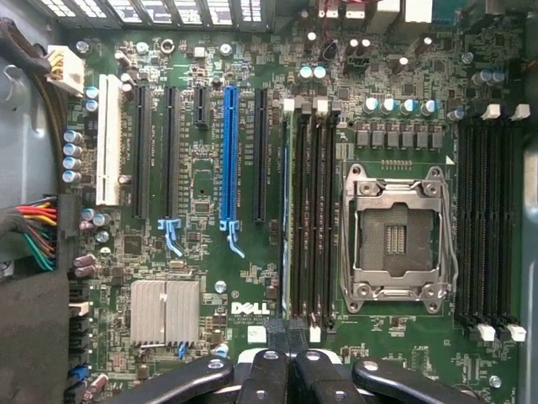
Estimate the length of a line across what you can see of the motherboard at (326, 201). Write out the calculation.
Real size ≈ 30.8 cm
Edge pixels: (82, 198), (519, 205)
Size in the image = √((519 - 82)² + (205 - 198)²) = 437 px
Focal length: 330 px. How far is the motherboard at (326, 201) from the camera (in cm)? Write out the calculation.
Distance = focal length · real size / size in the image = 330 · 30.8 / 437 = 23.3 cm
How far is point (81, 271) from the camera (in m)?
0.220
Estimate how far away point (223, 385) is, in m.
0.085
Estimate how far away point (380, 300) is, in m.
0.228
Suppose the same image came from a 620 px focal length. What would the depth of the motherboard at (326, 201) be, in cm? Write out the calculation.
Distance = focal length · real size / size in the image = 620 · 30.8 / 437 = 43.7 cm
